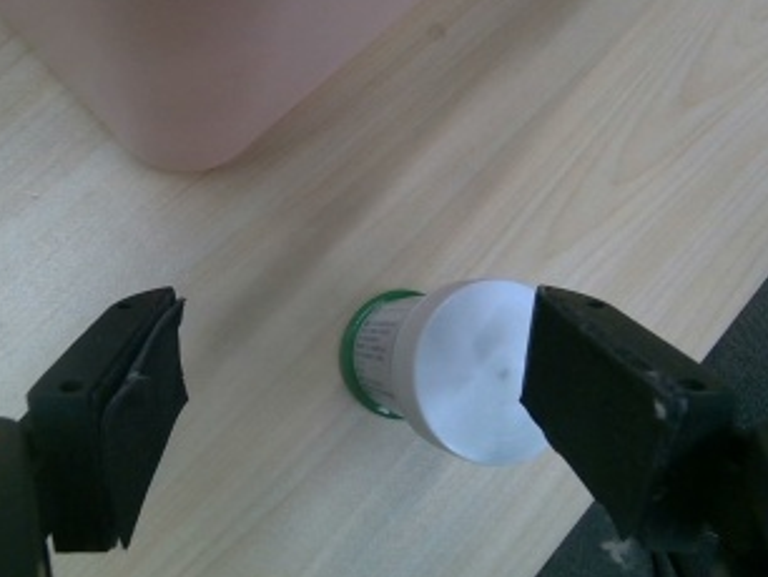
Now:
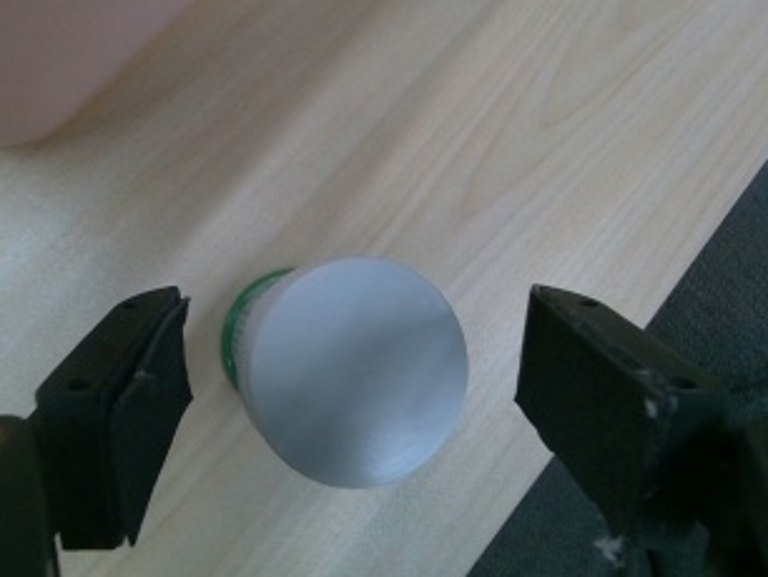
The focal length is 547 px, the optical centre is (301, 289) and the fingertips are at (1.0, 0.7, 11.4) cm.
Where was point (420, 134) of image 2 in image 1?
[512, 183]
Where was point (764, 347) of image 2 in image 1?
out of view
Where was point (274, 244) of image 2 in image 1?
[388, 269]
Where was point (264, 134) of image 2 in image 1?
[386, 175]
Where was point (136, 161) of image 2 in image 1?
[282, 191]
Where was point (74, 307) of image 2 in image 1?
[209, 317]
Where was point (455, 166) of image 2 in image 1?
[540, 212]
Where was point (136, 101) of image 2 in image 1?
[286, 141]
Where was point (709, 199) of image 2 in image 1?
[757, 255]
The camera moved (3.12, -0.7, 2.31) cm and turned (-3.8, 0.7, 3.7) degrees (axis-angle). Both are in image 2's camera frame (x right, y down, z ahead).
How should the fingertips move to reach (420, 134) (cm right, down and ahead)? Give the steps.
Same point in image 1: (512, 183)
Lens distortion: small
Corrected for the turn = (512, 183) rotated by (3.8, -0.7, -3.7) degrees = (499, 132)
Shift in x = 499 − 420 = 79 px
Pixels from centre = 499 − 301 = 198 px
Depth = (focal length × move right − pixels from centre × move ahead) ÷ shift = (547 × 3.12 − 198 × 2.31) ÷ 79 = (1706.64 − 457.38) ÷ 79 = 1249.26 ÷ 79 = 15.8 cm
Right of the camera = (x − centre x) × depth ÷ focal length = (420 − 301) × 15.8 ÷ 547 = 3.4 cm
Down from the camera = (y − centre y) × depth ÷ focal length = (134 − 289) × 15.8 ÷ 547 = -4.5 cm
From the fingertips = (right, down, depth) − fingertips = (3.4, -4.5, 15.8) − (1.0, 0.7, 11.4) = (2.4, -5.2, 4.4) cm
Is that point where the fingertips would close? no
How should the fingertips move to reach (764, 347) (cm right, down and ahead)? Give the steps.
Same point in image 1: out of view, so can't triangulate
Estimated depth ≈ 26.3 cm
Right of the camera ≈ 22.5 cm
Down from the camera ≈ 2.8 cm
From the fingertips = (right, down, depth) − fingertips = (22.5, 2.8, 26.3) − (1.0, 0.7, 11.4) = (21.5, 2.1, 14.9) cm
Is that point where the fingertips would close? no
